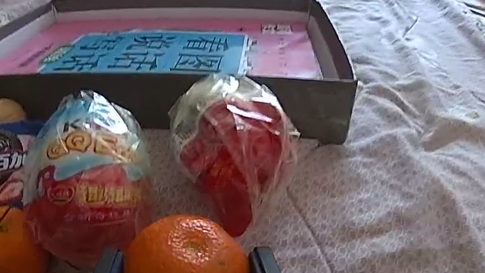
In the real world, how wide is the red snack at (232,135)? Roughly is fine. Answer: 5 cm, roughly.
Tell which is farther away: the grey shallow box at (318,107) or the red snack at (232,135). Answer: The grey shallow box lies farther out.
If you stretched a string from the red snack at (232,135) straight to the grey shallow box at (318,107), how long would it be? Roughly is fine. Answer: roughly 8 cm
